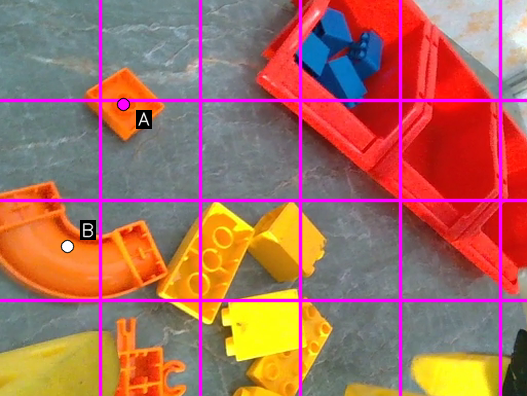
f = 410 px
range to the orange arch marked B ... 19.1 centimetres
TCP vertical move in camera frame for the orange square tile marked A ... up
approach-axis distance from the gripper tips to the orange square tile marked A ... 16.7 centimetres
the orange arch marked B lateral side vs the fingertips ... left
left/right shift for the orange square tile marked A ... 11.2 centimetres left
